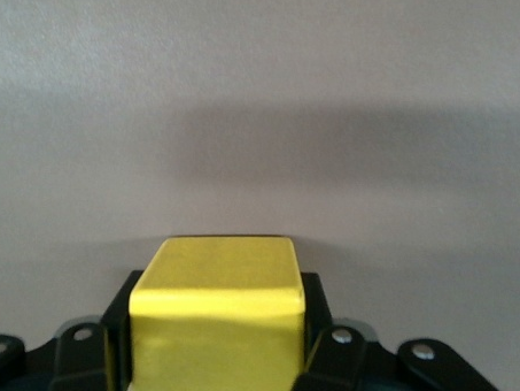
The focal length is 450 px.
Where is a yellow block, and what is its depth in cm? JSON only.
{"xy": [216, 317], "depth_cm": 12.4}
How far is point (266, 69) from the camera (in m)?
0.16
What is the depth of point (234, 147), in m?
0.17
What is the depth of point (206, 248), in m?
0.15
